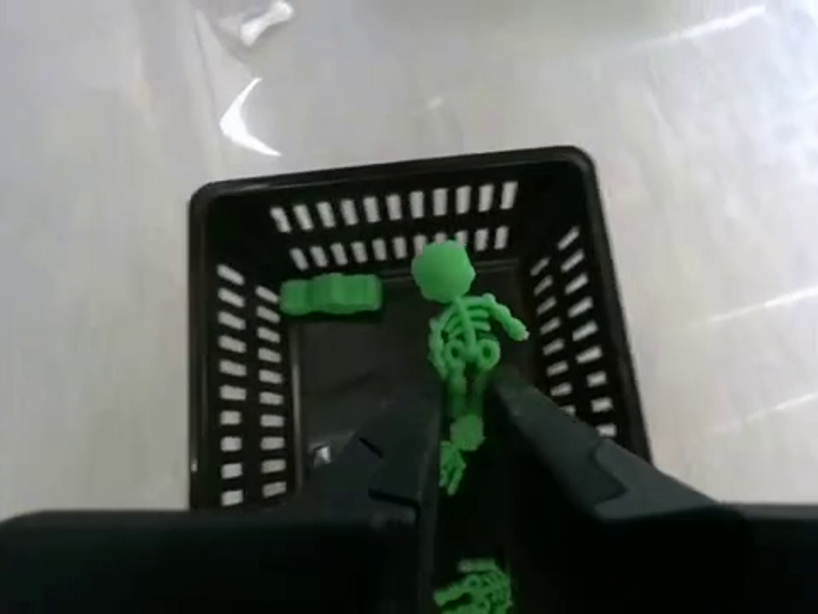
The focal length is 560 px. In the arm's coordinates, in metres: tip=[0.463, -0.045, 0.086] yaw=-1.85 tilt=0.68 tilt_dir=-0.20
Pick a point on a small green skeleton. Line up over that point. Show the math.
Small green skeleton: at (484, 580)
Spot straight below the gripper: (467, 429)
Offset right in the image ≈ 0.004 m
Offset up in the image ≈ -0.044 m
Image right, in the arm's axes = (cos(yaw), sin(yaw)) = (cos(-1.85), sin(-1.85)) = (-0.276, -0.961)
Image up, in the arm's axes = (-sin(yaw), cos(yaw)) = (0.961, -0.276)
Move = offset right × image right + offset up × image up = 0.004 × (-0.276, -0.961) + (-0.044) × (0.961, -0.276) = (-0.043, 0.008) m
New position = tip + move = (0.463, -0.045) + (-0.043, 0.008) = (0.420, -0.037) m
Length of the move = √((-0.043)² + 0.008²) = 0.044 m
Lined up to begin with (within 0.02 m)? 0.044 ≥ 0.02, so no
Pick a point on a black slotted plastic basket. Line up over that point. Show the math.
Black slotted plastic basket: at (292, 381)
Spot straight below the gripper: (467, 429)
Offset right in the image ≈ -0.058 m
Offset up in the image ≈ 0.017 m
Image right, in the arm's axes = (cos(yaw), sin(yaw)) = (cos(-1.85), sin(-1.85)) = (-0.276, -0.961)
Image up, in the arm's axes = (-sin(yaw), cos(yaw)) = (0.961, -0.276)
Move = offset right × image right + offset up × image up = -0.058 × (-0.276, -0.961) + 0.017 × (0.961, -0.276) = (0.032, 0.051) m
New position = tip + move = (0.463, -0.045) + (0.032, 0.051) = (0.495, 0.006) m
Length of the move = √(0.032² + 0.051²) = 0.060 m
Lined up to begin with (within 0.02 m)? 0.060 ≥ 0.02, so no
